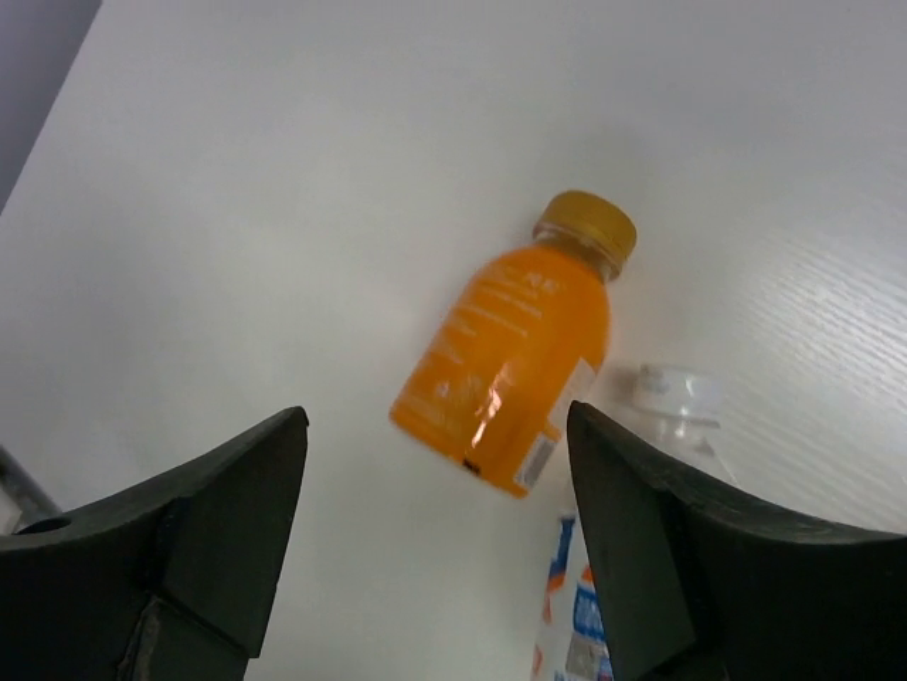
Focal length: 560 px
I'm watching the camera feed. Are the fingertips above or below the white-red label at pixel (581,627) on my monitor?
above
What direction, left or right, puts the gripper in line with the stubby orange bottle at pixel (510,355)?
right
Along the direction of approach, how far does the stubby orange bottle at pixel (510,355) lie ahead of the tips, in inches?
1.7 in
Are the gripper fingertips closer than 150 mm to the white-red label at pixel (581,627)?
yes
